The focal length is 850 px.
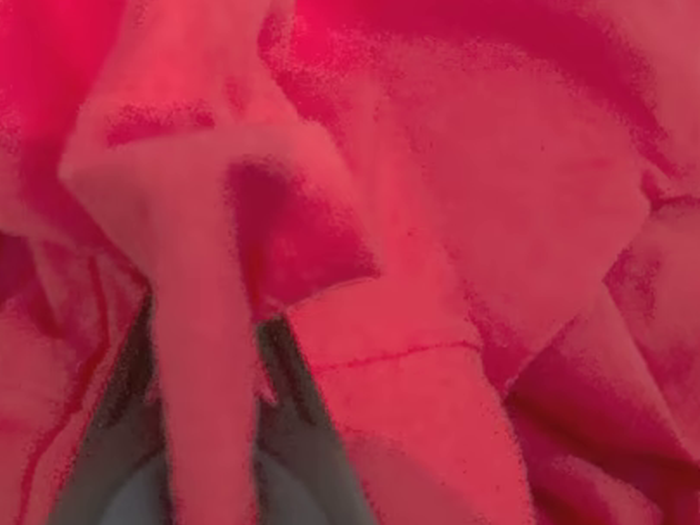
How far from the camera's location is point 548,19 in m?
0.15

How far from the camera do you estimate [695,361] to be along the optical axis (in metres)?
0.17

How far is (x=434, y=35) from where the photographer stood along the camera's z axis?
5.68 inches

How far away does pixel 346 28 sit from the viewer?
140 mm

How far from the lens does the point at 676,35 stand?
152 mm

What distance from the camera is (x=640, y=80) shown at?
151mm

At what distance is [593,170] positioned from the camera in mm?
150
